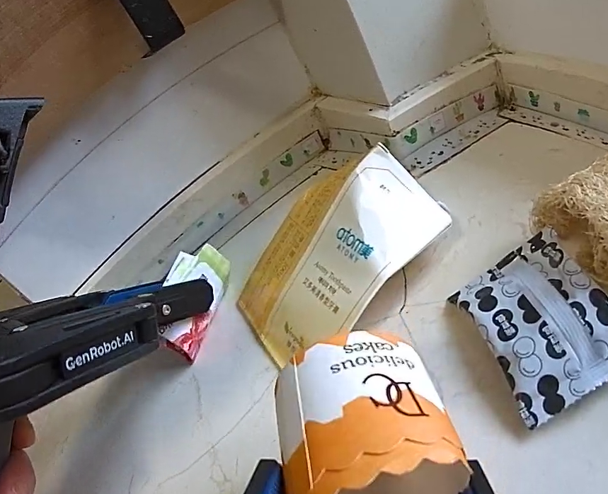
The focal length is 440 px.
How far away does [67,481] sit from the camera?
220 millimetres

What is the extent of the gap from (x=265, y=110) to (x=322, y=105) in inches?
1.87

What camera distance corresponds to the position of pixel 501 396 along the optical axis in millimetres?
143

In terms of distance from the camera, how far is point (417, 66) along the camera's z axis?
0.984 ft

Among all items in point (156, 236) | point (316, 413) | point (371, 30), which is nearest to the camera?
point (316, 413)

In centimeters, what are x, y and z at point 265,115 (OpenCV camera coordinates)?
(-3.4, -11.4, 35.9)

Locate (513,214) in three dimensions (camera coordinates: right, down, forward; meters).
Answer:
(0.111, -0.022, 0.216)

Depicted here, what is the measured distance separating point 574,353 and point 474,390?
42 mm

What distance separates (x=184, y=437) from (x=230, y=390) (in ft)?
0.12

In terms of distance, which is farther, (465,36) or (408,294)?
(465,36)

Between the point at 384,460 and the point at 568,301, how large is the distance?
10.2 cm

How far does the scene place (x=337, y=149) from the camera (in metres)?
0.38

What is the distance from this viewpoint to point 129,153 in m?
0.31

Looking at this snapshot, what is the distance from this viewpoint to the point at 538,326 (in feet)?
0.46

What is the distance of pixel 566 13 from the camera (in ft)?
0.76

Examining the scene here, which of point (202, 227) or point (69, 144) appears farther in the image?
point (202, 227)

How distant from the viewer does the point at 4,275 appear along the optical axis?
281 millimetres

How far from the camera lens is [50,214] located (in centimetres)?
29.3

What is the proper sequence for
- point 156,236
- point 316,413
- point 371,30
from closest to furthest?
point 316,413, point 371,30, point 156,236

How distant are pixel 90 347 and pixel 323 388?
0.09m

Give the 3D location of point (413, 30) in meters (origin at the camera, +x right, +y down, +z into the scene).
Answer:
(0.072, -0.164, 0.286)

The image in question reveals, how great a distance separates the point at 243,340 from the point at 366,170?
111 mm

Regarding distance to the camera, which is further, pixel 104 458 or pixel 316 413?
pixel 104 458
